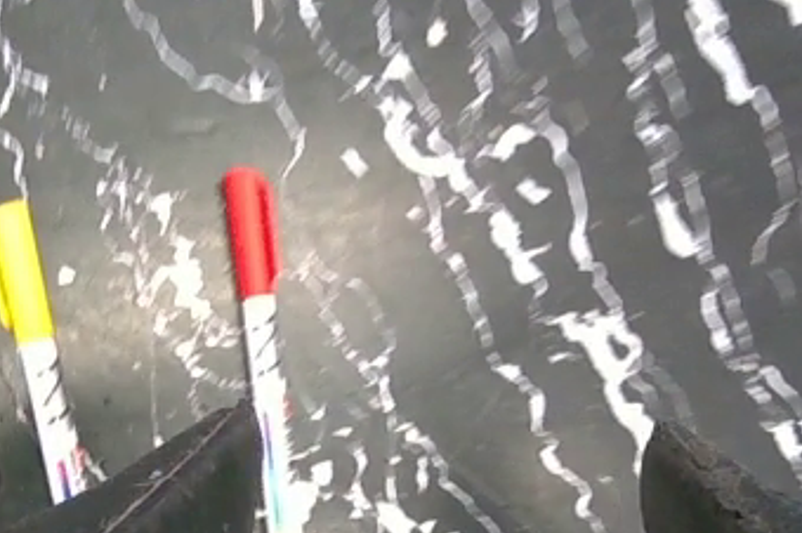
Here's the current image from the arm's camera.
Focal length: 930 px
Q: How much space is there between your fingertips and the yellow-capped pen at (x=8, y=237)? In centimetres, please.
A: 18.4 centimetres
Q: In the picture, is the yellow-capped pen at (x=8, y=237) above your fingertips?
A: yes
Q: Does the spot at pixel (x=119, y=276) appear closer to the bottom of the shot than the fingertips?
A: no
